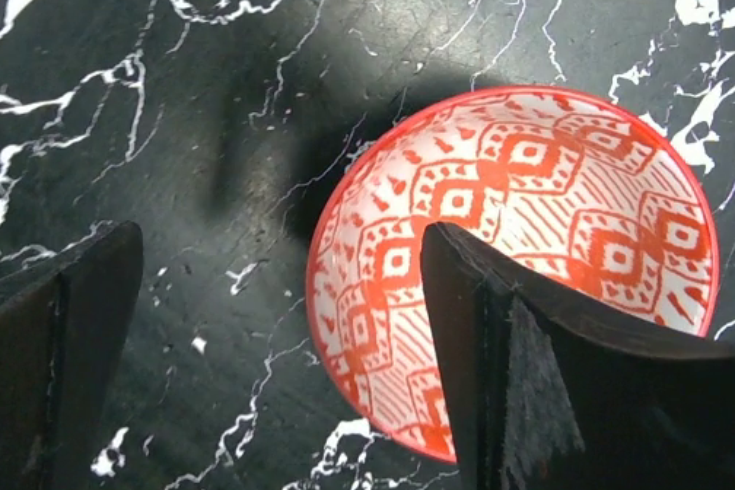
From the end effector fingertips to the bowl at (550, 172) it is 10 cm.
